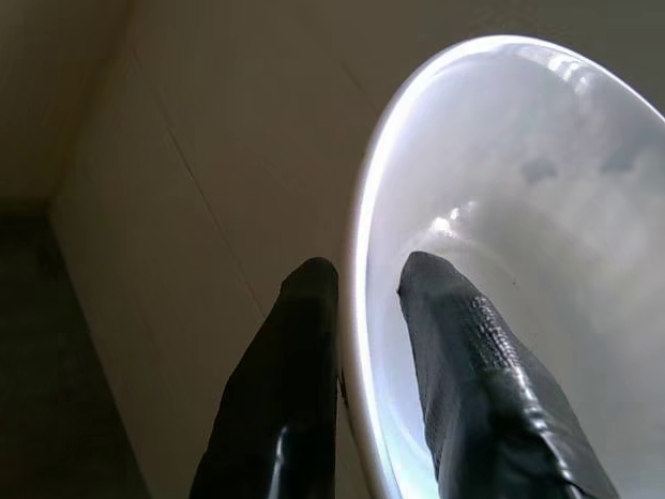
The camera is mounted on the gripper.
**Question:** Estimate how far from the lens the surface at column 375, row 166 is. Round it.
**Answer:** 8 centimeters

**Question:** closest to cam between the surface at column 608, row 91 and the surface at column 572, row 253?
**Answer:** the surface at column 608, row 91

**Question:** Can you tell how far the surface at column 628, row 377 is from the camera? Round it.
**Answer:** 16 centimeters

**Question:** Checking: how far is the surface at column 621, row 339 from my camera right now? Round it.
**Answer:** 16 centimeters

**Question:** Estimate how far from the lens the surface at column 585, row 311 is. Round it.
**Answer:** 17 centimeters

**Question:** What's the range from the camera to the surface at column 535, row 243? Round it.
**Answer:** 17 centimeters

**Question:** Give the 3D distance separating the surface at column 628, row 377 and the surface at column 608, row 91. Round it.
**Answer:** 10 centimeters

